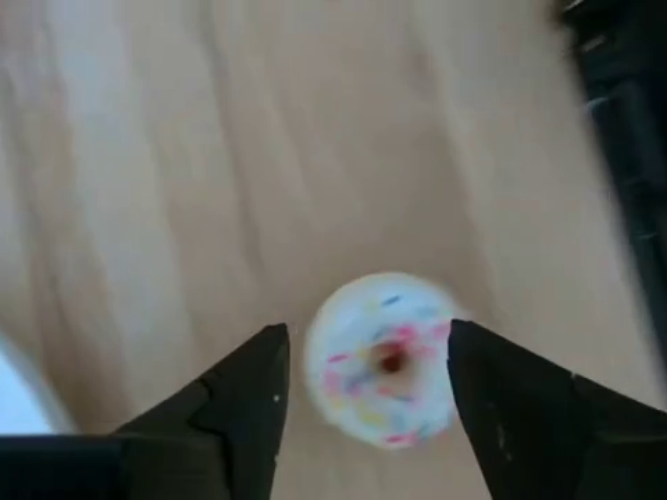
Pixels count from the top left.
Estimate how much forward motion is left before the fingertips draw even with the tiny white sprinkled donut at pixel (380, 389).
Approximately 0.011 m.
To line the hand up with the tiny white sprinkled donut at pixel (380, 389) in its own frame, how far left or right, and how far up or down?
Right: 0.006 m, down: 0.025 m.
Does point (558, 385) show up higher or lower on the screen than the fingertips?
Lower.
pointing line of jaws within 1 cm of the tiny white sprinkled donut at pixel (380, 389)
no
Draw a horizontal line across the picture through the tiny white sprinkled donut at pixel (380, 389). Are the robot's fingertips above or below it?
Above.
